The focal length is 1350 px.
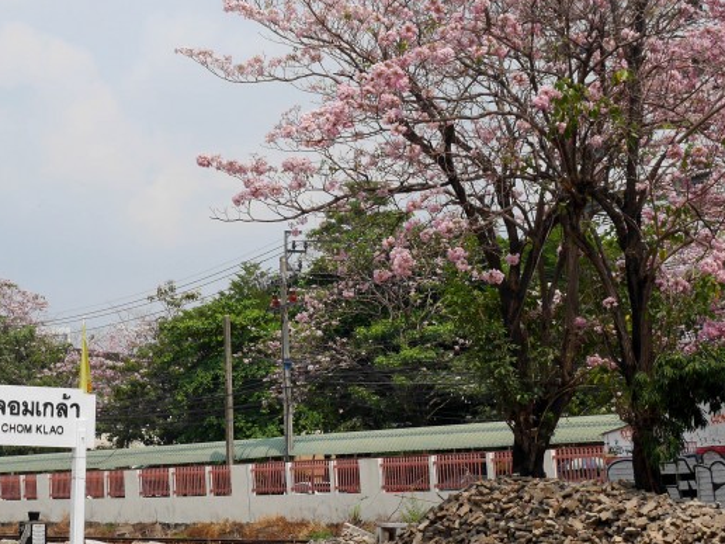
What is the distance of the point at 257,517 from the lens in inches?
1600

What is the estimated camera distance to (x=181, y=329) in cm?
6128

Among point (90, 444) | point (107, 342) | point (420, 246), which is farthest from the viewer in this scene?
point (107, 342)

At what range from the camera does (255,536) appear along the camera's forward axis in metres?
38.4

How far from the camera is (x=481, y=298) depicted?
26.9 meters

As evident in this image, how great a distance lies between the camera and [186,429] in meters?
62.7

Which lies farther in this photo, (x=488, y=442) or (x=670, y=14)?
(x=488, y=442)

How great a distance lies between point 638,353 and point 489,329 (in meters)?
2.78

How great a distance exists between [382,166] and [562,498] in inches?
278

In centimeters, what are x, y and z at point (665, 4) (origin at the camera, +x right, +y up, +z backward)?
(559, 496, -2547)

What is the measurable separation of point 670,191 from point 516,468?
605cm

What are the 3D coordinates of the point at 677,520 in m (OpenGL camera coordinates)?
(4.76, -3.77, -20.93)

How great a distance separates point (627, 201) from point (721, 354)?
323 cm

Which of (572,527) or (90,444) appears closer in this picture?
(90,444)

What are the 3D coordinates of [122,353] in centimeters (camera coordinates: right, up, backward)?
(-1299, -443, -7229)

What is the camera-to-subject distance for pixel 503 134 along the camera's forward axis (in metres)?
25.6

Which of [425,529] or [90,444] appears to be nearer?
[90,444]

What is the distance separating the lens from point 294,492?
40.0m

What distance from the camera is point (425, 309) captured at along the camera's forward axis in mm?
55185

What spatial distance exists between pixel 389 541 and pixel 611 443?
10500mm

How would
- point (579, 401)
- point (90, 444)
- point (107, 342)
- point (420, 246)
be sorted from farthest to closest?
point (107, 342) → point (579, 401) → point (420, 246) → point (90, 444)

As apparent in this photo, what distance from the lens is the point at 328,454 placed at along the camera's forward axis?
4421cm

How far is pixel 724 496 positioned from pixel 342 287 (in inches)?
505
